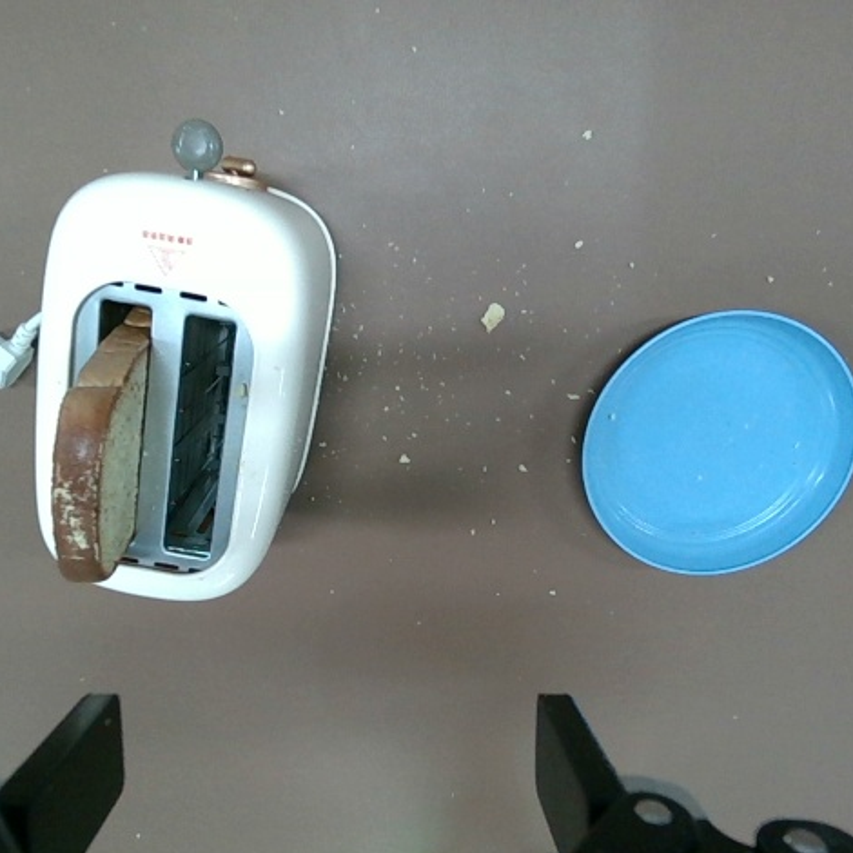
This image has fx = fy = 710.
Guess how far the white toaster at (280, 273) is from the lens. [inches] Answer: I'd say 13.1 inches.
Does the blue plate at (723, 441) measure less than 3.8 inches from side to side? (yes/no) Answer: No.
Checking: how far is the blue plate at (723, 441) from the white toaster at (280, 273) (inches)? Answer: Just about 14.3 inches.
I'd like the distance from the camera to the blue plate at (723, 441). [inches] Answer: Around 20.4 inches.
